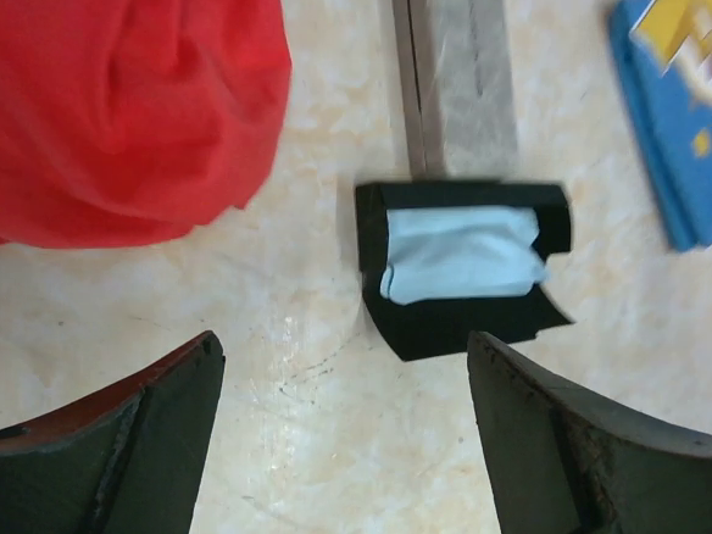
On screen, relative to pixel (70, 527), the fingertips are higher.
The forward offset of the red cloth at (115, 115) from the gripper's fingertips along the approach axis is 102 millimeters.
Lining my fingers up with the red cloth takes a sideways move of 99 millimeters left.
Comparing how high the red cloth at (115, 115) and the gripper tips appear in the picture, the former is higher.
